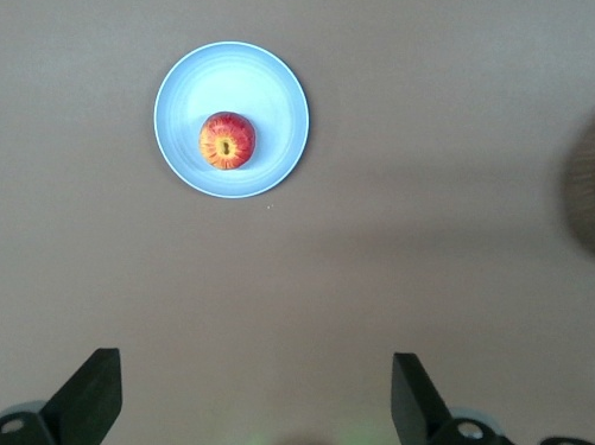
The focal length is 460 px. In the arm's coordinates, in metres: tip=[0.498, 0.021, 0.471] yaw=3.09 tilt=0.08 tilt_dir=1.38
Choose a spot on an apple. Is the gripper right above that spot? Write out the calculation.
Apple: pixel (228, 135)
Spot straight below the gripper: (283, 192)
Error right in the image ≈ -0.063 m
Error up in the image ≈ 0.079 m
Image right, in the arm's axes = (cos(yaw), sin(yaw)) = (cos(3.09), sin(3.09)) = (-0.999, 0.052)
Image up, in the arm's axes = (-sin(yaw), cos(yaw)) = (-0.052, -0.999)
Move = error right × image right + error up × image up = -0.063 × (-0.999, 0.052) + 0.079 × (-0.052, -0.999) = (0.059, -0.082) m
Target = tip + move = (0.498, 0.021) + (0.059, -0.082) = (0.557, -0.061) m
Length of the move = √(0.059² + (-0.082)²) = 0.101 m
Lined up (within 0.02 m)? 0.101 ≥ 0.02, so no
